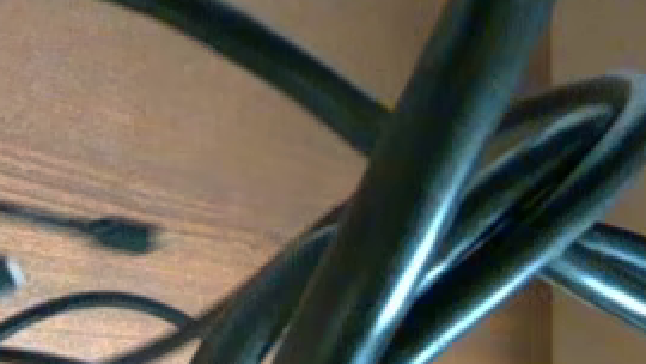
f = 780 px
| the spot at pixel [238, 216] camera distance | 56 cm |
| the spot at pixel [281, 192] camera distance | 60 cm |
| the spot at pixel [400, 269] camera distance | 7 cm |
